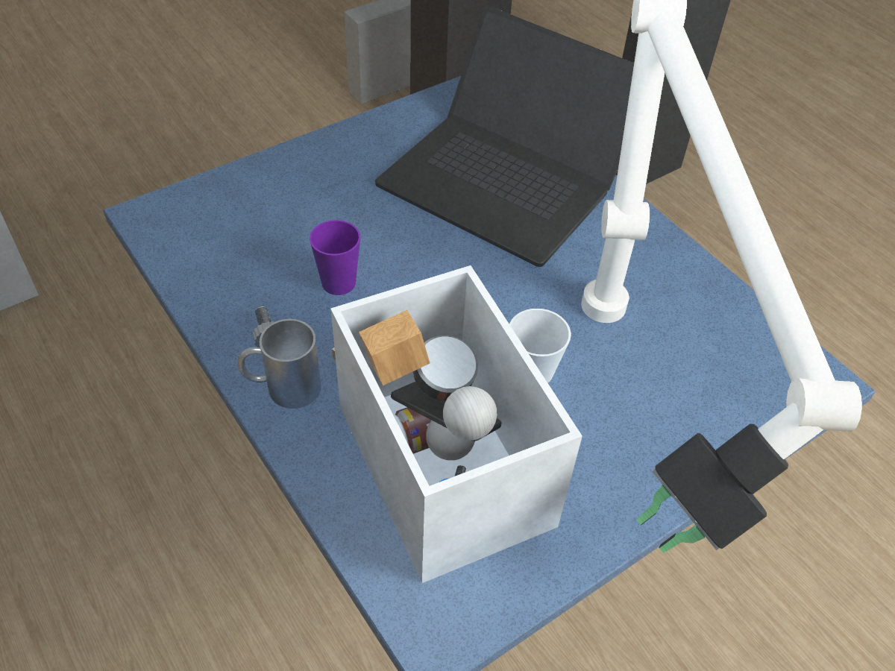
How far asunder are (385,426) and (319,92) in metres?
2.234

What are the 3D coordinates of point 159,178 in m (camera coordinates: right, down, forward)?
(-0.876, -0.478, 2.762)

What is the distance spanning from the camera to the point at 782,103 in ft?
10.247

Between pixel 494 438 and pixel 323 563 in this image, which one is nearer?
pixel 494 438

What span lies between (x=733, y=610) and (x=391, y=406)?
1.036 m

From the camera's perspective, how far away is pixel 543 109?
1.678m

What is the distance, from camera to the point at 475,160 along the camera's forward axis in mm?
1690

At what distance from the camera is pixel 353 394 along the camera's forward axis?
1204 millimetres

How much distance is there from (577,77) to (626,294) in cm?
44.4

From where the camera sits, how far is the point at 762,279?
1.030 metres

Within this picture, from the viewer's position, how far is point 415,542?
44.21 inches

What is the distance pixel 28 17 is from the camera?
130.04 inches

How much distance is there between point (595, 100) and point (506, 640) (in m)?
0.967

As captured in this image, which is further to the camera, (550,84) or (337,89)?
(337,89)

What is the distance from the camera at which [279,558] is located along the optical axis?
1.976m

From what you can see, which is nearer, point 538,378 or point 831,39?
point 538,378

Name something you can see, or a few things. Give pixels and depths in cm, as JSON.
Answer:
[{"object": "mug", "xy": [290, 374], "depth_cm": 126.9}, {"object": "cup", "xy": [336, 265], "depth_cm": 141.3}]

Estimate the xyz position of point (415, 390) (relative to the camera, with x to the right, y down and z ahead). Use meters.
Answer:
(-0.044, 0.075, 1.233)
